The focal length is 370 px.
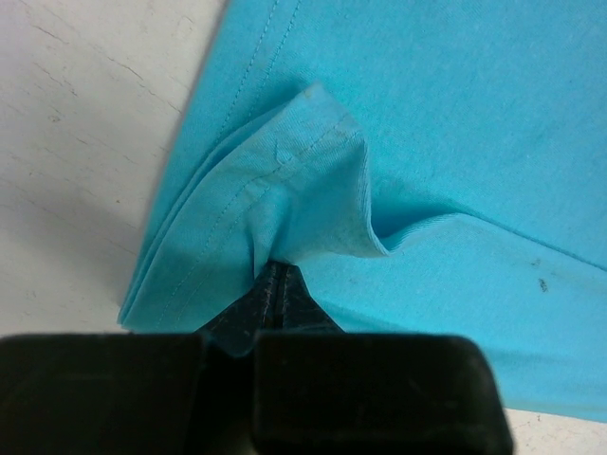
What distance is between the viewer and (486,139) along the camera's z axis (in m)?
0.143

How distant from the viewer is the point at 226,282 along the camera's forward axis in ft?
0.478

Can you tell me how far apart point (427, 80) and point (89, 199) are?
12.3cm

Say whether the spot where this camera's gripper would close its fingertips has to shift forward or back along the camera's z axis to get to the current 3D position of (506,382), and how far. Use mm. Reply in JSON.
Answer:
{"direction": "forward", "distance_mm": 64}

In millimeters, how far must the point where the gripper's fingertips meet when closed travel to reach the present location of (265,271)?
18

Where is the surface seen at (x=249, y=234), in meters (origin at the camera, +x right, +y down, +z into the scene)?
(-0.017, 0.001, 0.138)

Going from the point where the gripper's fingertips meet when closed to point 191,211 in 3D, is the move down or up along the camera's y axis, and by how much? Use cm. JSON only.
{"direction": "up", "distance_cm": 2.3}

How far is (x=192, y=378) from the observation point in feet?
0.126

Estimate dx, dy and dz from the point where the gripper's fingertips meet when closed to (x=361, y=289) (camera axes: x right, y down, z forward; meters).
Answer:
(0.034, 0.009, 0.014)

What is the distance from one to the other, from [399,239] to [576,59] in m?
0.092

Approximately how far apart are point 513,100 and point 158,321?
0.529ft

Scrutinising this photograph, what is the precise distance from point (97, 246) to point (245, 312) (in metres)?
0.072

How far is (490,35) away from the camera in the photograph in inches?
4.97

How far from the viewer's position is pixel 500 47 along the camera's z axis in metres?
0.129

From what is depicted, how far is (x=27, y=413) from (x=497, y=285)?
0.628 ft

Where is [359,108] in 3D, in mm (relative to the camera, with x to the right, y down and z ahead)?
(22, -42, 128)

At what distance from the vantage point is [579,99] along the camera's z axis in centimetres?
14.3

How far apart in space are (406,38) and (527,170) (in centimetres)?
7.8

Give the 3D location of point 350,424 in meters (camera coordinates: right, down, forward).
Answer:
(0.004, 0.016, 0.030)

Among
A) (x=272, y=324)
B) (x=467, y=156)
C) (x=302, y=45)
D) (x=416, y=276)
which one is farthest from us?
(x=416, y=276)

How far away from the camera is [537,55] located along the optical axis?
0.434ft

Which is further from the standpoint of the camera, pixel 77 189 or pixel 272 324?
pixel 77 189

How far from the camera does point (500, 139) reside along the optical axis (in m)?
0.144

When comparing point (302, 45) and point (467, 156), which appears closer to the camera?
point (302, 45)

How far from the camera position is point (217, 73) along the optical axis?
115 mm

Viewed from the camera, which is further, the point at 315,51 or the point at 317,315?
the point at 315,51

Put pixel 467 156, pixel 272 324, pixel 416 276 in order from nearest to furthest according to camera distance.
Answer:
pixel 272 324 → pixel 467 156 → pixel 416 276
